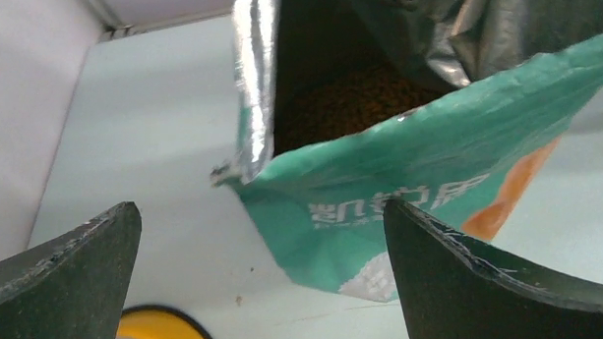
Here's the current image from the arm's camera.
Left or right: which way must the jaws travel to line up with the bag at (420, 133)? right
